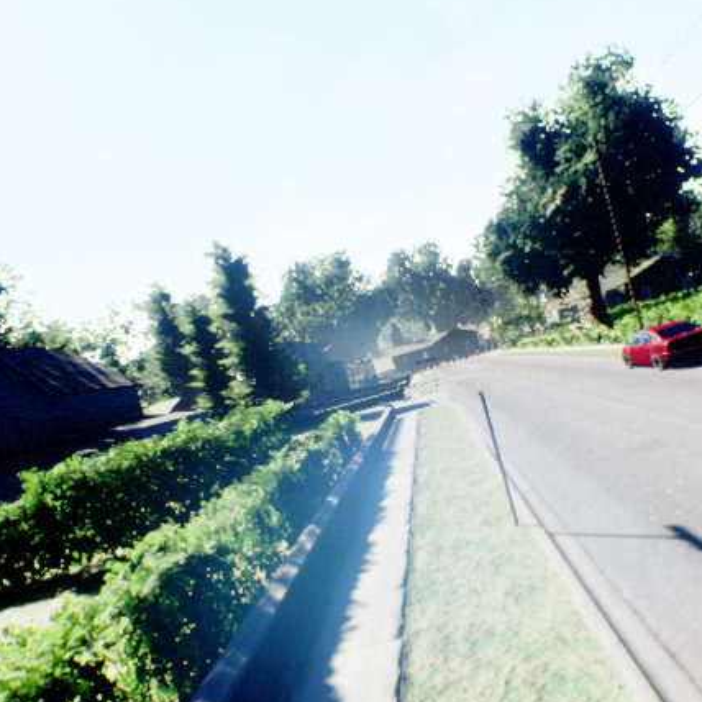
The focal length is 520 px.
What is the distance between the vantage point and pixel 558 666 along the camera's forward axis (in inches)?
171

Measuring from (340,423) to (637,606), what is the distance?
1164cm

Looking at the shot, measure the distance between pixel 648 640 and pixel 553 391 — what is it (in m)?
18.9

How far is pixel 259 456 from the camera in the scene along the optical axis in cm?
1346

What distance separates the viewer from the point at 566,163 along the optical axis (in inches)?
1909

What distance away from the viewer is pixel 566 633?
478 centimetres

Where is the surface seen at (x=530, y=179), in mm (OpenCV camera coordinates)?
(17655, -16405, 51477)

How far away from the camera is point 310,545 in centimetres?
784

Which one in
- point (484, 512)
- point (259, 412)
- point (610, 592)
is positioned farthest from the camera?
point (259, 412)

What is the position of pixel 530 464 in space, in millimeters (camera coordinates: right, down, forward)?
(4174, 2661, 11648)

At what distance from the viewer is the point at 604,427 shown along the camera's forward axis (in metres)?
13.1

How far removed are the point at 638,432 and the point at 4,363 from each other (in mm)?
32168

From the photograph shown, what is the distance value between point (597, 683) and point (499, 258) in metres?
51.2

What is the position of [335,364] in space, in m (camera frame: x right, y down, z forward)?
(-1.69, 2.04, 66.19)

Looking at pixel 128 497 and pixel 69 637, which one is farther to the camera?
pixel 128 497

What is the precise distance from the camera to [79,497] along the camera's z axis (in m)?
13.6

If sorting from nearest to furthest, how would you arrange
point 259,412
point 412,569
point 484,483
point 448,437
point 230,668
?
point 230,668 → point 412,569 → point 484,483 → point 259,412 → point 448,437

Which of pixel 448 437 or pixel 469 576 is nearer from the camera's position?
pixel 469 576

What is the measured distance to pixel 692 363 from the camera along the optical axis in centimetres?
1912

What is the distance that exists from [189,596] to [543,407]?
15.9m

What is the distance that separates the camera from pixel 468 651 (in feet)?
16.4

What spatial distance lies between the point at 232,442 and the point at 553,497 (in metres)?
8.02
